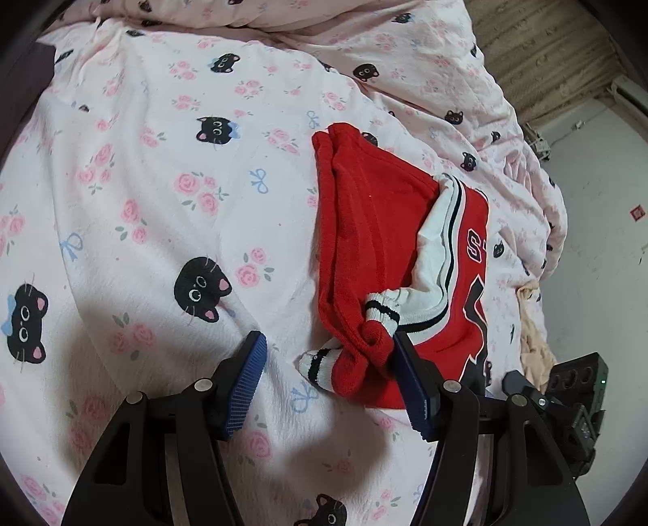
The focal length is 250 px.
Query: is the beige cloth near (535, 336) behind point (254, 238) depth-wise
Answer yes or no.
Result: Yes.
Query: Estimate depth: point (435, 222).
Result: 19.6 cm.
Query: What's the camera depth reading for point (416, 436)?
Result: 12.2 cm.
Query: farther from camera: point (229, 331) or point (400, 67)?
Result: Point (400, 67).
